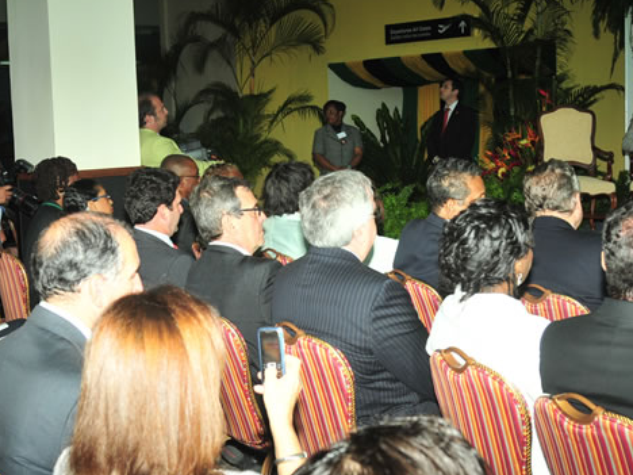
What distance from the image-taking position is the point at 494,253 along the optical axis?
2.89m

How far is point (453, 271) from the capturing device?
2.96 meters

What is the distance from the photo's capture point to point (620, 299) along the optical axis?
8.32 ft

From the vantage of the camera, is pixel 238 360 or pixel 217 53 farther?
pixel 217 53

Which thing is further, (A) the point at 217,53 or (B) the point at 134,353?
(A) the point at 217,53

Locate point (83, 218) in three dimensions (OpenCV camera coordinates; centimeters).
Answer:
(-63, -5, 262)

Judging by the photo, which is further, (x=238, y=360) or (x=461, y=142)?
(x=461, y=142)

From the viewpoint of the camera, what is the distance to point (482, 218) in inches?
117

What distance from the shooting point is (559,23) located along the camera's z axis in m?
11.1

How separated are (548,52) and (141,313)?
33.9 feet

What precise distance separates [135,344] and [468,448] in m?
0.65

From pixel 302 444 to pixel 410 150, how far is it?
1004 centimetres

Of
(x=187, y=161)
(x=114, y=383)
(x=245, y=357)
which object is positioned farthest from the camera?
(x=187, y=161)

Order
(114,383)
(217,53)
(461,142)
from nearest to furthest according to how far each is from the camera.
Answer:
(114,383) < (461,142) < (217,53)

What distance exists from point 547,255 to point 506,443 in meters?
1.79

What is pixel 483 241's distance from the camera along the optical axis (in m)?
2.91

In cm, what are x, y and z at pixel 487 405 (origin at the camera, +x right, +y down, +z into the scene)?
(43, 43, 247)

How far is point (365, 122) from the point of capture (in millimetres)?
14324

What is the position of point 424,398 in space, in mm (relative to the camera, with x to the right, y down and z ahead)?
(348, 522, 3142)

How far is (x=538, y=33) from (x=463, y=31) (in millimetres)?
1553

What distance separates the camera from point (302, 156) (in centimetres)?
1458

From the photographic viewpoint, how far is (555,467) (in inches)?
91.6

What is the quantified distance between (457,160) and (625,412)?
8.50 feet
